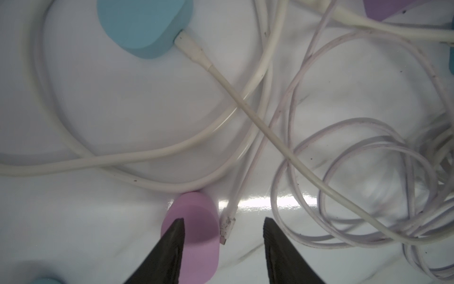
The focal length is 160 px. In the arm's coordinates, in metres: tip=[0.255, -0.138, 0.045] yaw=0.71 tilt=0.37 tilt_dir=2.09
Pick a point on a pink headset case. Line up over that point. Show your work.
Pink headset case: pixel (194, 228)
Where the gripper would land: (221, 200)
Error right in the image ≈ -0.020 m
Error up in the image ≈ -0.003 m
Image right, in the arm's axes = (cos(yaw), sin(yaw)) = (cos(0.71), sin(0.71)) = (0.758, 0.652)
Image up, in the arm's axes = (-sin(yaw), cos(yaw)) = (-0.652, 0.758)
Move = error right × image right + error up × image up = -0.020 × (0.758, 0.652) + (-0.003) × (-0.652, 0.758) = (-0.013, -0.015) m
Target = tip + move = (0.255, -0.138) + (-0.013, -0.015) = (0.242, -0.153) m
Length of the move = √((-0.013)² + (-0.015)²) = 0.01985 m
Lined up to begin with (within 0.02 m)? 0.01985 < 0.02, so yes
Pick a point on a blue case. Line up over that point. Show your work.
Blue case: pixel (142, 24)
Where the gripper would land: (221, 200)
Error right in the image ≈ -0.044 m
Error up in the image ≈ 0.109 m
Image right, in the arm's axes = (cos(yaw), sin(yaw)) = (cos(0.71), sin(0.71)) = (0.758, 0.652)
Image up, in the arm's axes = (-sin(yaw), cos(yaw)) = (-0.652, 0.758)
Move = error right × image right + error up × image up = -0.044 × (0.758, 0.652) + 0.109 × (-0.652, 0.758) = (-0.104, 0.054) m
Target = tip + move = (0.255, -0.138) + (-0.104, 0.054) = (0.151, -0.084) m
Length of the move = √((-0.104)² + 0.054²) = 0.117 m
Lined up to begin with (within 0.02 m)? 0.117 ≥ 0.02, so no
